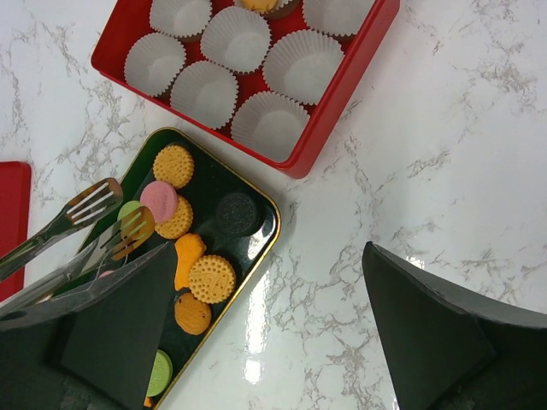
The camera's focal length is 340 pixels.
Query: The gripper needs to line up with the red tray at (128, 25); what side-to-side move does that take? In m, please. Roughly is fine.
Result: Left 0.15 metres.
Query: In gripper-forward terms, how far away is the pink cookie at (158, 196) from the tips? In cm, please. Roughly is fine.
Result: About 15 centimetres.
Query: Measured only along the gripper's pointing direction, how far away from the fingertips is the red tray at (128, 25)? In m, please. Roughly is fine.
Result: About 0.30 metres.
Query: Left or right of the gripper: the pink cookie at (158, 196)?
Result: Left.
